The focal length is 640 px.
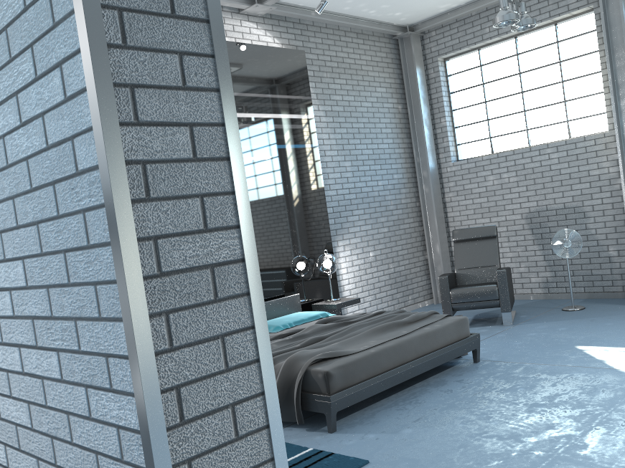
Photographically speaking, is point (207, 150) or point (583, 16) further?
point (583, 16)

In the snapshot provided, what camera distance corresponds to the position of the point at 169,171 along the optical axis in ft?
4.07

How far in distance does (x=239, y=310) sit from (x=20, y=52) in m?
0.72

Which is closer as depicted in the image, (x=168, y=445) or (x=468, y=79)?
(x=168, y=445)

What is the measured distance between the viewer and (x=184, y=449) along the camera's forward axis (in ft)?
3.97

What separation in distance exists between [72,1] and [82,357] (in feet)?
2.31

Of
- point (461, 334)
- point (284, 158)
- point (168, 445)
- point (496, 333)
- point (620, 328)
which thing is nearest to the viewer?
point (168, 445)

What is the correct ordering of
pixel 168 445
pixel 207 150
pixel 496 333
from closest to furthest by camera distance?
pixel 168 445
pixel 207 150
pixel 496 333

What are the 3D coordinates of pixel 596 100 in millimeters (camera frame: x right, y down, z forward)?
(3476, -1632, 7767)

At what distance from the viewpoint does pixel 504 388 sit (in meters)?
4.71

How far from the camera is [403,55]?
917 cm

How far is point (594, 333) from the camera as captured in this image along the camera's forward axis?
603 cm

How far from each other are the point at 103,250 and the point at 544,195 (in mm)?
7755

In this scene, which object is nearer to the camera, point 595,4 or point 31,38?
point 31,38

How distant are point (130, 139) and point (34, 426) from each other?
33.4 inches

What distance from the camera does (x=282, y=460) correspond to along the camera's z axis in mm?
1365

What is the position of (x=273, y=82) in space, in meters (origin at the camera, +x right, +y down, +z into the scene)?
(-0.44, -1.74, 7.33)

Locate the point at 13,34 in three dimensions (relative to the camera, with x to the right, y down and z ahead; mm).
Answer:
(-640, -429, 1385)

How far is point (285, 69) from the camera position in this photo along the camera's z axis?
7.48 metres

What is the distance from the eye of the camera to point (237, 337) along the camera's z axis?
1.32 meters

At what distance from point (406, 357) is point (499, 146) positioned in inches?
189

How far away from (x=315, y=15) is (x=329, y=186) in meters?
2.09

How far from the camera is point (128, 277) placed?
3.79 feet
